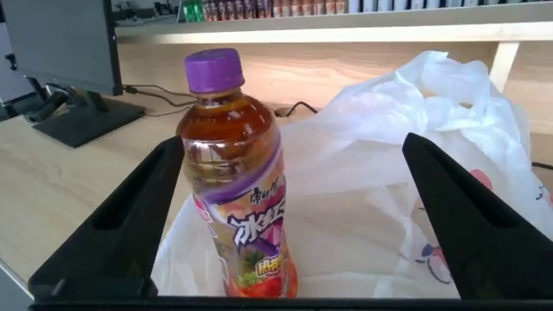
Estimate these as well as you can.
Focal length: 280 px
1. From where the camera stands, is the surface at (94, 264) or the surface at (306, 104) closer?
surface at (94, 264)
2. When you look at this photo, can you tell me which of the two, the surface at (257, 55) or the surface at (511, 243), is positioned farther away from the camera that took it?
surface at (257, 55)
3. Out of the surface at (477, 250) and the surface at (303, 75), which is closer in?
surface at (477, 250)
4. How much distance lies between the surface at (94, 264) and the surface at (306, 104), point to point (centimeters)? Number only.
49.7
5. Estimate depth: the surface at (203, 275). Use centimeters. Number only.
27.5
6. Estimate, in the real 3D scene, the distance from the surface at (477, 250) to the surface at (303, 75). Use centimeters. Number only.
46.8
